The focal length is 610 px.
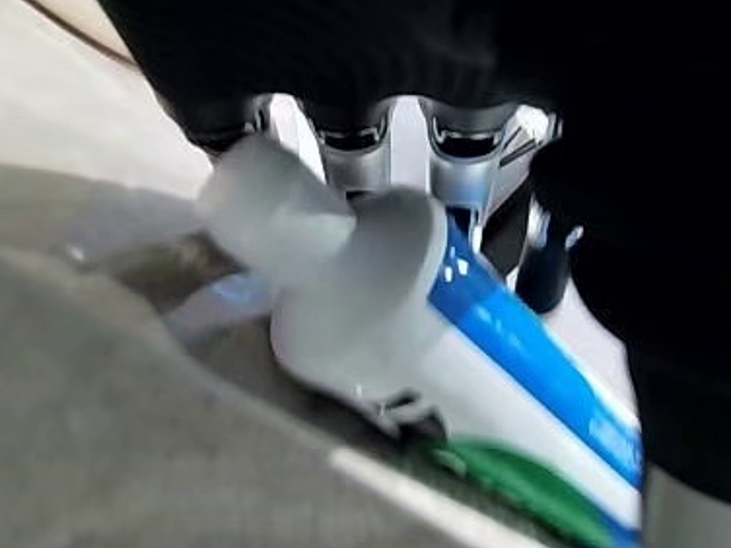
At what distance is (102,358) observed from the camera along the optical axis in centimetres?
11.0

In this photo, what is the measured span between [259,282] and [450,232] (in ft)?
0.139

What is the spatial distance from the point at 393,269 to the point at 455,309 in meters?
0.016

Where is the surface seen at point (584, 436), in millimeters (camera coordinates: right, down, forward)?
(52, 38, 135)

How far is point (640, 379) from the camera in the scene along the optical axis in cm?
7.2

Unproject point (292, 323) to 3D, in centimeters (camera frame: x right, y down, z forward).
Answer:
(-1.5, 1.1, 12.5)

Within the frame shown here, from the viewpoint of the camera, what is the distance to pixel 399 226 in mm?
121

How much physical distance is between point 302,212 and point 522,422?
66 millimetres

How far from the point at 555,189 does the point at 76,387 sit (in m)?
0.086

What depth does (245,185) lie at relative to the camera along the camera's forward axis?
11.5cm

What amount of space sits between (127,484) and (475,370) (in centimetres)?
7.1

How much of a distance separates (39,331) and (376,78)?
71mm

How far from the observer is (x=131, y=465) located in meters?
0.110

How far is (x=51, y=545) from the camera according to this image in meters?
0.102

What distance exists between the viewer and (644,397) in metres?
0.073

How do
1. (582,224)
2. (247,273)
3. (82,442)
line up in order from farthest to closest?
(247,273)
(82,442)
(582,224)

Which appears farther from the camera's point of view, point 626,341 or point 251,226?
point 251,226

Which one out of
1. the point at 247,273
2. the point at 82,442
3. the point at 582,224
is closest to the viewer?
the point at 582,224

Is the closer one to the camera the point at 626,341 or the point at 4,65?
the point at 626,341

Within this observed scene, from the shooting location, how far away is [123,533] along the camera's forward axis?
10.8cm

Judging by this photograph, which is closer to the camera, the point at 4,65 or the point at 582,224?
the point at 582,224

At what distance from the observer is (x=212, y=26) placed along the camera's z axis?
0.241 feet

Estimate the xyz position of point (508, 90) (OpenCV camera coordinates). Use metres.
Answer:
(0.014, -0.018, 0.063)
